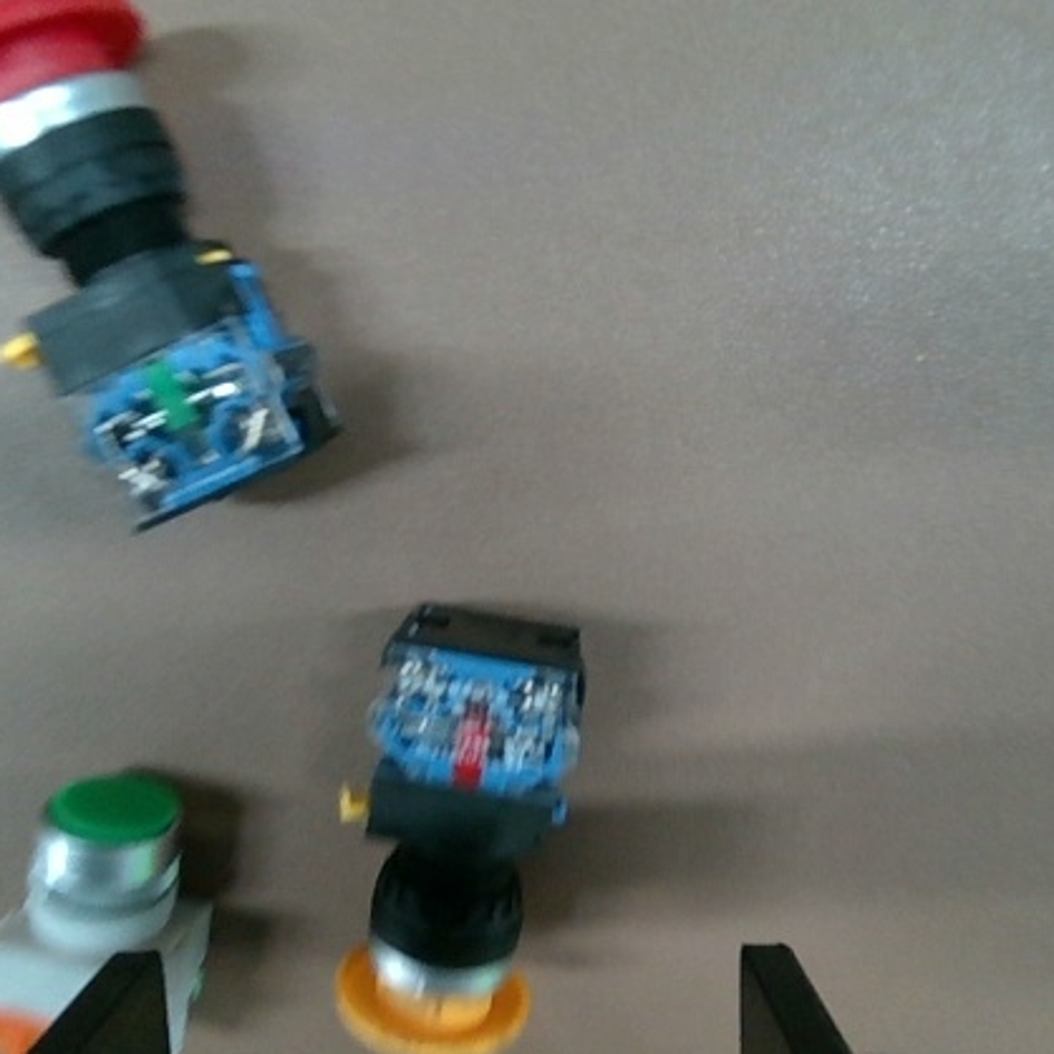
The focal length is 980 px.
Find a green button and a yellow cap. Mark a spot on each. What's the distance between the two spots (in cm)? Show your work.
Green button: at (122, 808), depth ≈ 19.3 cm
Yellow cap: at (424, 1032), depth ≈ 18.2 cm
Offset across the image ≈ 7.3 cm
Depth offset = 19.3 − 18.2 = 1.1 cm
Total distance = √(offset across the image² + depth offset²) = √(7.3² + 1.1²) = 7.4 cm
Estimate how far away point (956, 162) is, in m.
0.162
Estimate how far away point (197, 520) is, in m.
0.191
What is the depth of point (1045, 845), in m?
0.194
